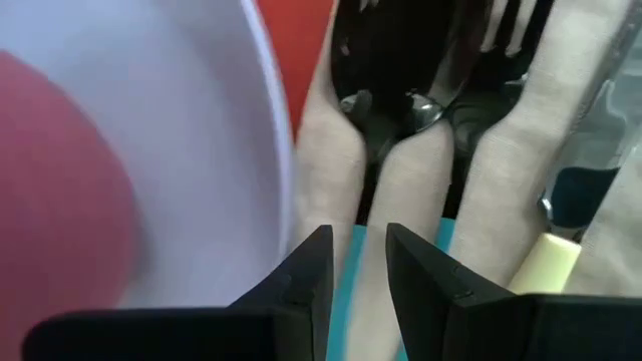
depth of the teal handle at column 348, row 291
No need to be exact. ~127 millimetres
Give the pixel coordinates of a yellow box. can't see any yellow box
